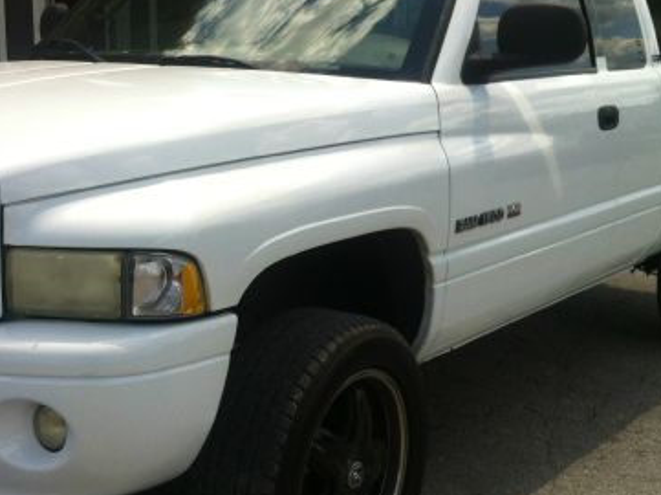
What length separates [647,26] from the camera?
5.08 m

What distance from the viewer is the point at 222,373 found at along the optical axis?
2.60 metres

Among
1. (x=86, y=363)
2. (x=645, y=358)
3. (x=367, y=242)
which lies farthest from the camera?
(x=645, y=358)

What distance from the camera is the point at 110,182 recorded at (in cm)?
255

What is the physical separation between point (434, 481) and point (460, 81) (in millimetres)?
1411

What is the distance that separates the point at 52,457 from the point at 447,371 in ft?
10.1

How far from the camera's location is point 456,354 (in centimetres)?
558

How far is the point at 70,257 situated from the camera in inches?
95.9

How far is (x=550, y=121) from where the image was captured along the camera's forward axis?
12.9 feet

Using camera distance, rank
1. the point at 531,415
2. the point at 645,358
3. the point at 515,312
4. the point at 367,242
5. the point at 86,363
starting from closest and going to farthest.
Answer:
the point at 86,363, the point at 367,242, the point at 515,312, the point at 531,415, the point at 645,358

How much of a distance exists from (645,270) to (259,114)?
358cm

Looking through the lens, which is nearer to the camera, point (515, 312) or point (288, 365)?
point (288, 365)

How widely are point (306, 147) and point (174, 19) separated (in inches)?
46.9

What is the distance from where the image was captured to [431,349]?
3538mm

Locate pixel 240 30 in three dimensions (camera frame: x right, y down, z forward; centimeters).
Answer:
(-29, -71, 372)

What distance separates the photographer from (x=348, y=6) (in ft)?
12.1

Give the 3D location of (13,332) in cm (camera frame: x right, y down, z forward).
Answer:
(-69, 18, 242)

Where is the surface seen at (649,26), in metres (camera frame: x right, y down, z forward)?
(1.38, -0.96, 5.10)

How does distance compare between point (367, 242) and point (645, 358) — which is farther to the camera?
point (645, 358)

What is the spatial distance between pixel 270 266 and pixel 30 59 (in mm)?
1867

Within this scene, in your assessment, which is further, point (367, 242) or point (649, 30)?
point (649, 30)

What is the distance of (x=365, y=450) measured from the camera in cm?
316

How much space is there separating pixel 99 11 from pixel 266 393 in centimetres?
217
